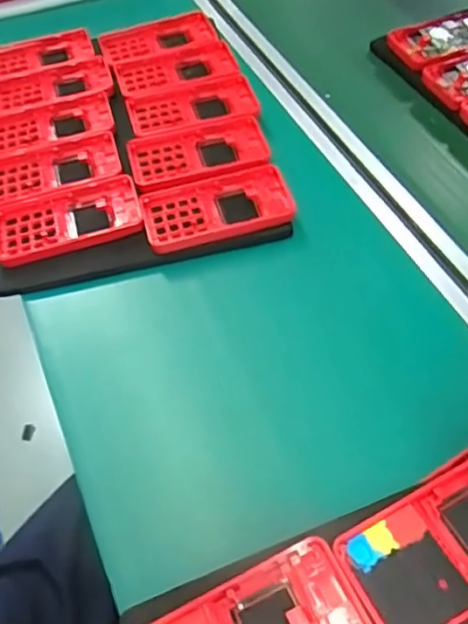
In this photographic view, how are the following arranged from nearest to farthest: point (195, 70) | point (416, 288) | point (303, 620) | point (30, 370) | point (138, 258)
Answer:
point (303, 620), point (138, 258), point (416, 288), point (195, 70), point (30, 370)

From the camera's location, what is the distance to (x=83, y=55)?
688mm

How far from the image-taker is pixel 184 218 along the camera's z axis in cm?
54.1

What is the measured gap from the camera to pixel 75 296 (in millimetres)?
521

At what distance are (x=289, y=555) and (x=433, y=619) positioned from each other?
2.94 inches

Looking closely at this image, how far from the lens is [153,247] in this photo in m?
0.514

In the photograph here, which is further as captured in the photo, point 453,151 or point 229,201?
point 453,151

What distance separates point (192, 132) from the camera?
598 millimetres

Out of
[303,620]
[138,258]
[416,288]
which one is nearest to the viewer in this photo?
[303,620]

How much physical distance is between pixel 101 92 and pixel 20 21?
0.290 metres

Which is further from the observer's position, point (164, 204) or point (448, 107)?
point (448, 107)

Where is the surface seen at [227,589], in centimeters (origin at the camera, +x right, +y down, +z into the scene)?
(-0.4, 14.2, 32.5)

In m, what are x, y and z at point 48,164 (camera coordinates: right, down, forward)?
(-0.176, -0.141, 0.590)

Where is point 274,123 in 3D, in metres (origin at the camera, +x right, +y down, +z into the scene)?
(0.040, -0.189, 0.623)

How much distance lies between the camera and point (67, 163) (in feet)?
1.926

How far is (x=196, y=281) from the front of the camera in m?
0.531

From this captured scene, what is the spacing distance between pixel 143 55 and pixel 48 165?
0.189 m

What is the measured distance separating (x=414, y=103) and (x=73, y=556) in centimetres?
55.9

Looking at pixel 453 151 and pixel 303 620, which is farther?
pixel 453 151

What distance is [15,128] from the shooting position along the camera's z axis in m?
0.614

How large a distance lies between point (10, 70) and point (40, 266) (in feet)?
1.060

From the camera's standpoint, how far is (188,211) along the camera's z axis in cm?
54.2

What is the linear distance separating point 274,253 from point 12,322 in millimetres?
1081
